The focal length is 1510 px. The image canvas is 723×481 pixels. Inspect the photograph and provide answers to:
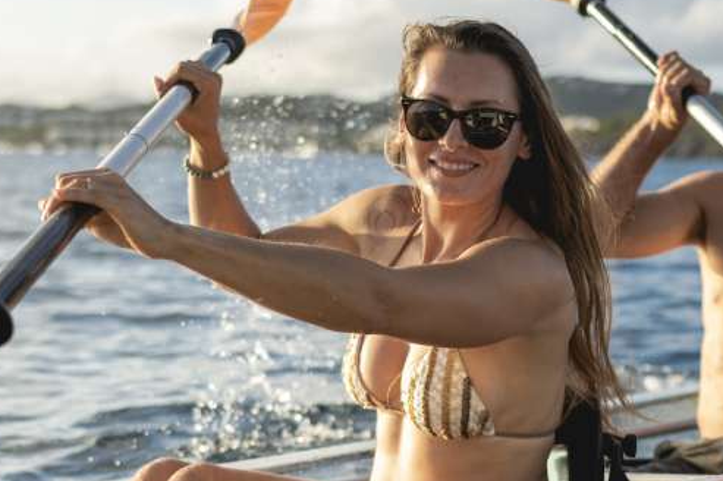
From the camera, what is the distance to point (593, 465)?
3837 millimetres

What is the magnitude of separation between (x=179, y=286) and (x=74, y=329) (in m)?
3.07

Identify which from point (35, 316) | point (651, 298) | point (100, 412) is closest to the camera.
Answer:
point (100, 412)

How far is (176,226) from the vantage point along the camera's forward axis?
3.05 metres

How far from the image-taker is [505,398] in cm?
357

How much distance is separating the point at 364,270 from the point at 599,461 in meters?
1.04

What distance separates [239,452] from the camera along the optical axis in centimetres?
724

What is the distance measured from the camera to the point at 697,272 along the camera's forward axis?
1842 cm

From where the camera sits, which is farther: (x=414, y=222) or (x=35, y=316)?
(x=35, y=316)

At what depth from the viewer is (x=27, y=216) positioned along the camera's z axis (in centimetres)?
3079

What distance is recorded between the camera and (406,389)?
3604mm

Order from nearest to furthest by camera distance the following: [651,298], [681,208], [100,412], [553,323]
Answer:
[553,323] → [681,208] → [100,412] → [651,298]

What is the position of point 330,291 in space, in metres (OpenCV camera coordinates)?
(-0.06, 0.11, 3.12)

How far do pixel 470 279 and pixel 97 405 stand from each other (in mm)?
5311

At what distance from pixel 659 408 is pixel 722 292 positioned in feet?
5.84

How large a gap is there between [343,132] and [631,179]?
110 inches

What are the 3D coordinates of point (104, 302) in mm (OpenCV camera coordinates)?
(-2234, 543, 13071)

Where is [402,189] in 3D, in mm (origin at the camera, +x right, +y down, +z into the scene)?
(117, -144, 4348)

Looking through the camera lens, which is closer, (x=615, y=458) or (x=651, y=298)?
(x=615, y=458)

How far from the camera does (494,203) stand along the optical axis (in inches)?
146

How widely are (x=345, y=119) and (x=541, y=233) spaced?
4.68 metres

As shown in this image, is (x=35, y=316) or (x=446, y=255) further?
(x=35, y=316)

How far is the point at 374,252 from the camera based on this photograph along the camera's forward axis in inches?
163
